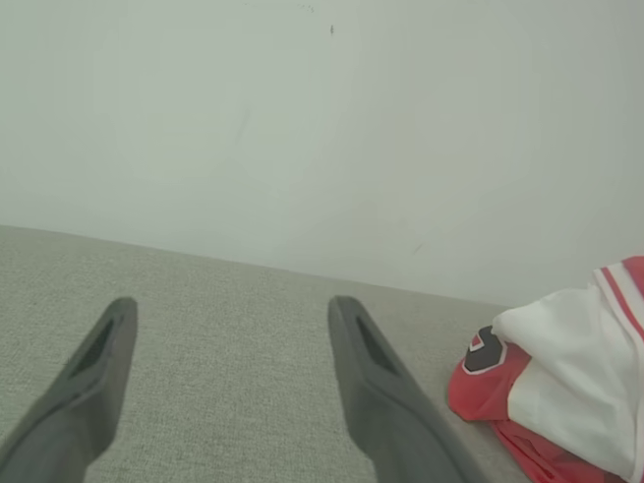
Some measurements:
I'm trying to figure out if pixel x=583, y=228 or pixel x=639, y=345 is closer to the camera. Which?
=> pixel x=639, y=345
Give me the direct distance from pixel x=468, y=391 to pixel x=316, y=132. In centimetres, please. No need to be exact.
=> About 40 centimeters.
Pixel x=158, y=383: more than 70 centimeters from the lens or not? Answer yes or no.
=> no
